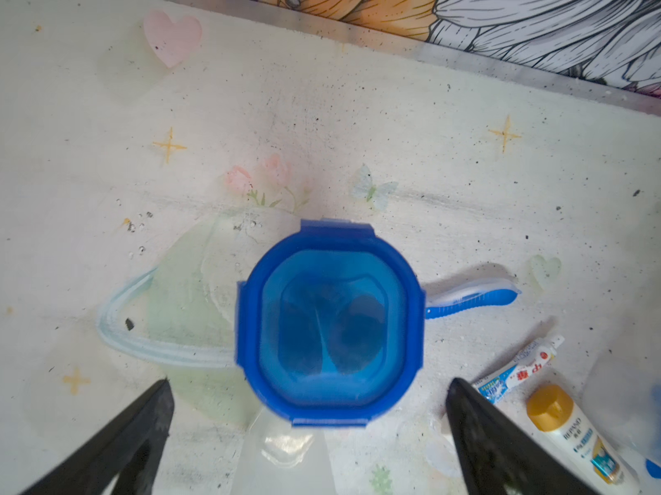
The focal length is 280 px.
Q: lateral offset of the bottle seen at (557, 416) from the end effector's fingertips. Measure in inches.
right by 9.2 inches
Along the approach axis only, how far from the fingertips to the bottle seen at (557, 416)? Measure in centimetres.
approximately 10.3 centimetres
